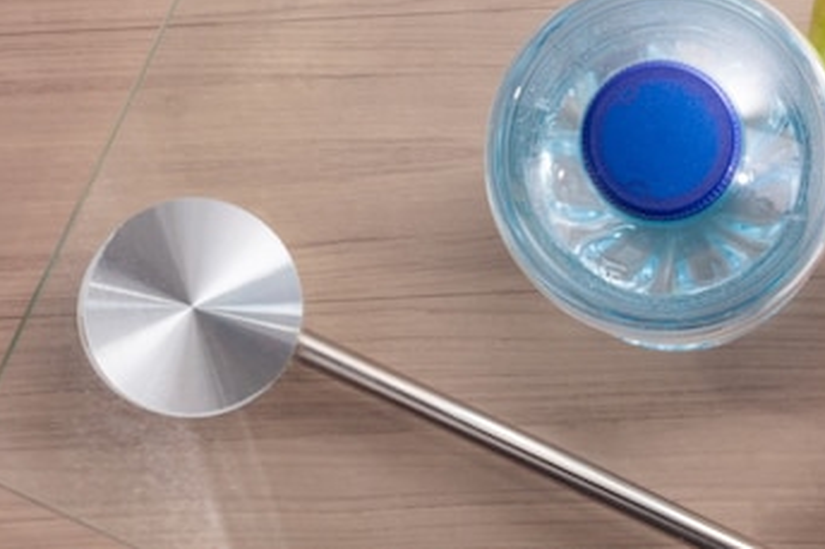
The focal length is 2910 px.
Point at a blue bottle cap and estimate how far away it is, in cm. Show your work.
Location: (660, 140)
Endpoints: (610, 77), (713, 202)
Size in the image = √((713 − 610)² + (202 − 77)²) = 162 px
Physical size ≈ 3.2 cm
Distance from the camera = focal length × physical size ÷ size in the image = 2910 × 3.2 ÷ 162 = 57.5 cm
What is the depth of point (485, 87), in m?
0.669
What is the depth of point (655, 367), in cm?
65.7
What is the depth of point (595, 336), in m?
0.659
